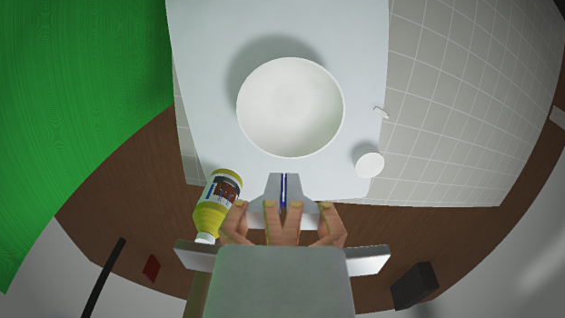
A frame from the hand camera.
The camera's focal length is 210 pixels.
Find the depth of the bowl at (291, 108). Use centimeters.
The bowl at (291, 108) sits about 32 cm away.

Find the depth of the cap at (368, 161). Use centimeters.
The cap at (368, 161) sits about 34 cm away.

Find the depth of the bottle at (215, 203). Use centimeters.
The bottle at (215, 203) sits about 32 cm away.

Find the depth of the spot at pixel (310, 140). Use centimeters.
The spot at pixel (310, 140) sits about 33 cm away.

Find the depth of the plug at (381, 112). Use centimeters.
The plug at (381, 112) sits about 31 cm away.

